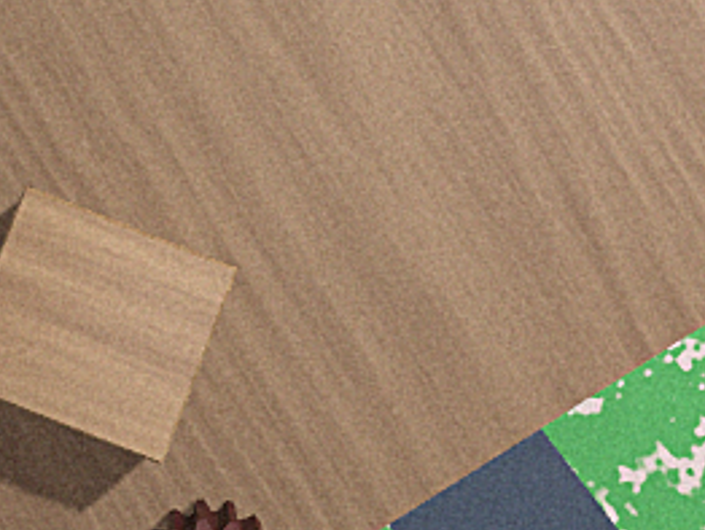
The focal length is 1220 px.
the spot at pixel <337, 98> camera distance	289 mm
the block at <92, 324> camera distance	256 mm
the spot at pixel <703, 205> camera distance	302 mm
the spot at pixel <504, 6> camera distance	294 mm
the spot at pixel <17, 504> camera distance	281 mm
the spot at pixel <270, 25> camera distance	286 mm
